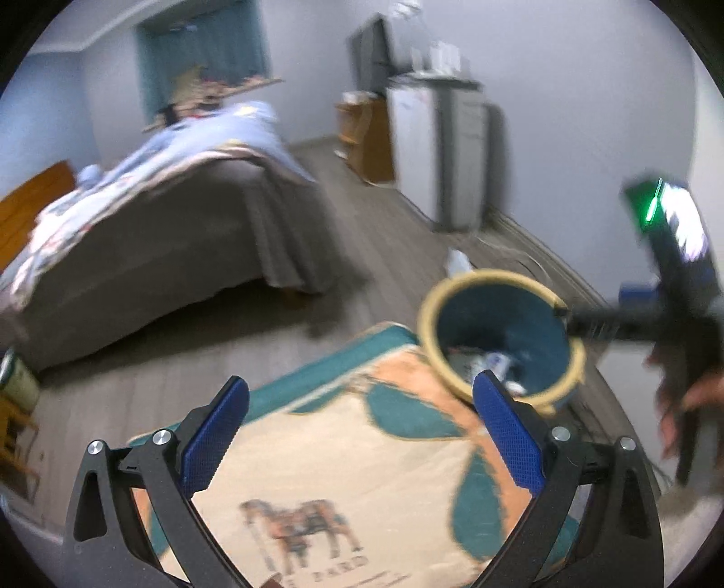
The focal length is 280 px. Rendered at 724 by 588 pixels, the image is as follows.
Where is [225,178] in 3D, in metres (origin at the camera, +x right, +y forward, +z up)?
(-0.320, 0.552, 0.282)

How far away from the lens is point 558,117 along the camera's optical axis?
1.728ft

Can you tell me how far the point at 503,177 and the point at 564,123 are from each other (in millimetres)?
384

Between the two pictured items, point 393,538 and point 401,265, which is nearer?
point 393,538

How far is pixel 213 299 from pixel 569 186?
124.3 centimetres

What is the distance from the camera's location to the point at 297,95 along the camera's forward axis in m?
2.32

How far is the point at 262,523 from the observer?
9.21 inches

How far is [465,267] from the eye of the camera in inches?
30.53

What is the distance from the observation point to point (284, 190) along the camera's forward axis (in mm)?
653

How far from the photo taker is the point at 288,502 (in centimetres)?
25.6

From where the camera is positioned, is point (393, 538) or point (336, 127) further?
point (336, 127)

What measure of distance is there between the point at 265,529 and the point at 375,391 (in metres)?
0.23

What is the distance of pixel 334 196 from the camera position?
57.71 inches

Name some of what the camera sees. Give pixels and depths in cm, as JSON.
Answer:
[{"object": "patterned rug", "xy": [344, 457], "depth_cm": 29.5}]

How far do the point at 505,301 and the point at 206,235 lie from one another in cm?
68.7

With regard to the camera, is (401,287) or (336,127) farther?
(336,127)

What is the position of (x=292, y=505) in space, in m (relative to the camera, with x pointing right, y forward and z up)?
(-0.081, 0.253, -0.241)

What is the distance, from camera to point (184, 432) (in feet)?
0.22
